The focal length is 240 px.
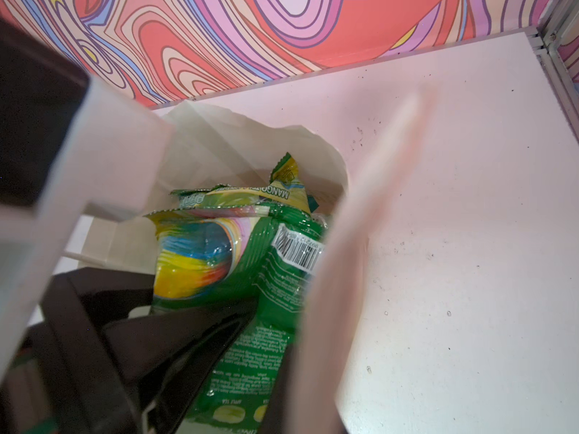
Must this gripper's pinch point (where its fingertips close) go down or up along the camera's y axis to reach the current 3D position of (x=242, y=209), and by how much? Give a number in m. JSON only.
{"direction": "up", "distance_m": 0.054}

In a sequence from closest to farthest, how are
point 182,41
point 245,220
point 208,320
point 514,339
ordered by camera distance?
point 208,320, point 245,220, point 514,339, point 182,41

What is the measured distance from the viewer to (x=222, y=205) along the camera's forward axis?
15.0 centimetres

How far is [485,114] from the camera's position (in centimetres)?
39.2

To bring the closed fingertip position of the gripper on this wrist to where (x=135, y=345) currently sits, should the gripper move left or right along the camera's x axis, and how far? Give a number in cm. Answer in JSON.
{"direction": "left", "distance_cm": 5.4}

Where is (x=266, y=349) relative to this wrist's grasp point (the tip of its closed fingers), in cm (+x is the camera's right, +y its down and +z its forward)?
(-1.5, 2.2, 4.7)

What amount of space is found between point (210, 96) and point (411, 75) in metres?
0.466

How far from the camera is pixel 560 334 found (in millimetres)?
274

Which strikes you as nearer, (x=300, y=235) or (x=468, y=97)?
(x=300, y=235)

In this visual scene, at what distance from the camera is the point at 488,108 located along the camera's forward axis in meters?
0.394

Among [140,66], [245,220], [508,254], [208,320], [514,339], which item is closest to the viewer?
[208,320]

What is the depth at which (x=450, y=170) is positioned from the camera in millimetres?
376

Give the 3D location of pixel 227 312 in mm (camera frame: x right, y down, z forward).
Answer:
(-30, 44, 121)

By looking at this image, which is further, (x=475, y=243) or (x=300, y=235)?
(x=475, y=243)

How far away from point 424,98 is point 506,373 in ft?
1.327

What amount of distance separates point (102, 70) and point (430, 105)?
2.424 ft

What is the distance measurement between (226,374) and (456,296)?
31.1 centimetres

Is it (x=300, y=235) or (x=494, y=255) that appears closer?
(x=300, y=235)

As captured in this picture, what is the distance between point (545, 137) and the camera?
35.3cm

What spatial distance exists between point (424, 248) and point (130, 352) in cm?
36.3

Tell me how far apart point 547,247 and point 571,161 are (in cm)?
13.2

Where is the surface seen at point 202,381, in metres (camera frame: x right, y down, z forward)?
(-0.042, 0.075, 0.120)

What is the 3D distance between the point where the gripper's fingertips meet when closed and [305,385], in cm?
2.3

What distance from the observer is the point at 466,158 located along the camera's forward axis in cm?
37.5

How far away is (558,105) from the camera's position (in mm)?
365

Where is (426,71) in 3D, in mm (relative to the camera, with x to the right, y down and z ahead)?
(261, -261, 454)

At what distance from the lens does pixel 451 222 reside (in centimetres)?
34.8
